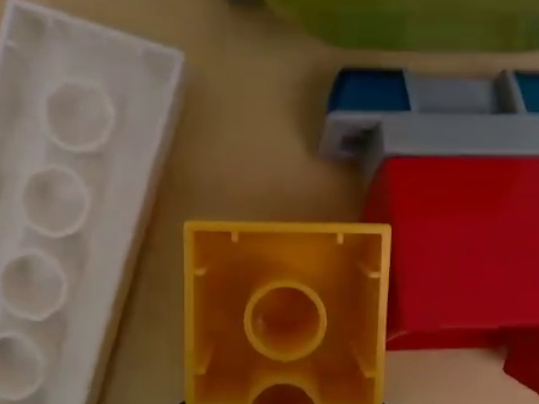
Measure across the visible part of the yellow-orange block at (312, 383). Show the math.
True span ≈ 3.2 cm
Opposite edges: (187, 383), (382, 383)
Span in the image = 382 − 187 = 195 px
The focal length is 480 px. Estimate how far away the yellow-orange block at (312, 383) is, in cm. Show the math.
Distance = focal length × true span ÷ span in the image = 480 × 3.2 ÷ 195 = 7.9 cm
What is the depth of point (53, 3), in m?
0.096
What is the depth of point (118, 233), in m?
0.093
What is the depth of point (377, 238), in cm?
7.6
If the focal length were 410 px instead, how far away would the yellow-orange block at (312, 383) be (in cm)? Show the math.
Distance = focal length × true span ÷ span in the image = 410 × 3.2 ÷ 195 = 6.7 cm
